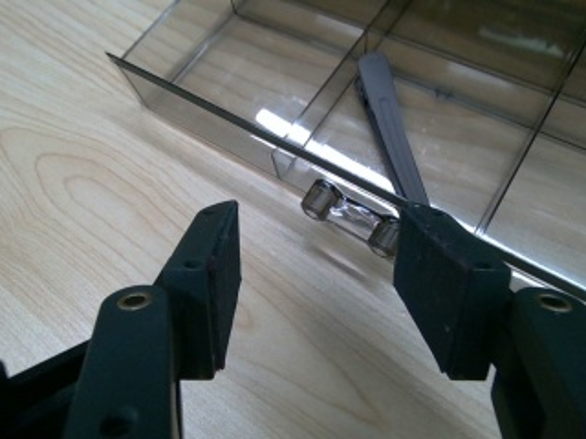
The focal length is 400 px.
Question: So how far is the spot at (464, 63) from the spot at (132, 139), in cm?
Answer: 14.7 centimeters or so.

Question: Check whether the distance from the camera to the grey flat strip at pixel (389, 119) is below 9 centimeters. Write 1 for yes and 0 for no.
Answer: 0

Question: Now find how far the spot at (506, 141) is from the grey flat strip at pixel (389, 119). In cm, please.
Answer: Best guess: 4.5 centimeters.

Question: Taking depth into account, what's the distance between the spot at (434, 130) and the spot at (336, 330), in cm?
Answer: That's roughly 8.7 centimeters.

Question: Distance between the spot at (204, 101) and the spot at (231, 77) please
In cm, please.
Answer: Roughly 4.9 centimeters.

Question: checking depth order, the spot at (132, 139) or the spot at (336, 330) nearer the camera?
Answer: Going with the spot at (336, 330).

